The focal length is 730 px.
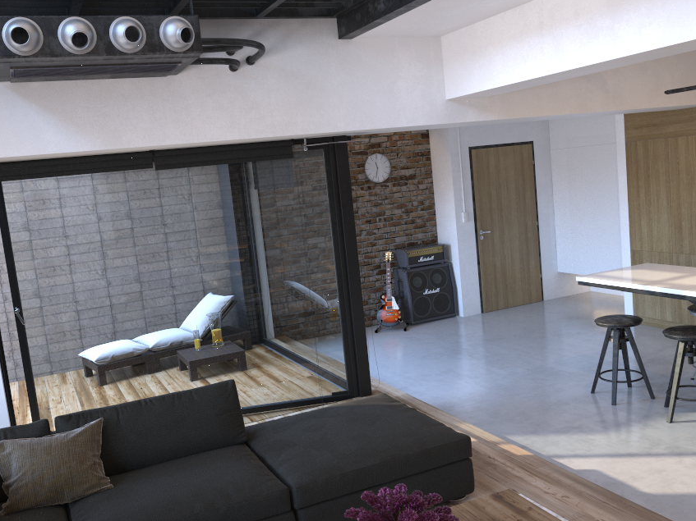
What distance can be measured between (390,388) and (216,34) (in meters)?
3.24

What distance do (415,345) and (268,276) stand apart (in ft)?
9.54

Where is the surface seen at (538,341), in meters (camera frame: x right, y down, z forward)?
(2.01, 0.86, 7.68)

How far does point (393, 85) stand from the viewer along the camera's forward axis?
5.12 meters

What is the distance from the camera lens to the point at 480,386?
251 inches

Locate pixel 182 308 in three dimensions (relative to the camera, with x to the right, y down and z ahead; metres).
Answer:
(-1.26, 0.36, 5.54)

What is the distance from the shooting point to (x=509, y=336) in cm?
802

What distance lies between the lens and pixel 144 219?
5.43 meters

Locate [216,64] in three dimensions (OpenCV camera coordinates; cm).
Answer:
(-78, -117, 436)

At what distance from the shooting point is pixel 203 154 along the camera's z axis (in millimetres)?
5065

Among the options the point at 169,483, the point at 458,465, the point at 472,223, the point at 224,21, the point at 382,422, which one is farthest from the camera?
the point at 472,223

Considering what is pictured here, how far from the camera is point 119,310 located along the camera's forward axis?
5.47 meters

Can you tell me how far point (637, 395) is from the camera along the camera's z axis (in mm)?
5740

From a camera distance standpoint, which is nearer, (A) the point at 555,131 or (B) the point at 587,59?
(B) the point at 587,59

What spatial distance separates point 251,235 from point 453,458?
2513mm

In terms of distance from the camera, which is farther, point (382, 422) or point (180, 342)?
point (180, 342)

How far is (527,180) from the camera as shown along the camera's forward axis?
9507 millimetres

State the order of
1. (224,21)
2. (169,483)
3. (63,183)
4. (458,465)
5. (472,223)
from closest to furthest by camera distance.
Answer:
1. (169,483)
2. (458,465)
3. (224,21)
4. (63,183)
5. (472,223)

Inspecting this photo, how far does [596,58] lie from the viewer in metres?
3.94

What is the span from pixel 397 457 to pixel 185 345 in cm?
246

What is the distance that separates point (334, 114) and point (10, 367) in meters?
4.74

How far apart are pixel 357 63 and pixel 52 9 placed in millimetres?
1934

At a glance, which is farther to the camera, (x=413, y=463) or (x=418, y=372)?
(x=418, y=372)
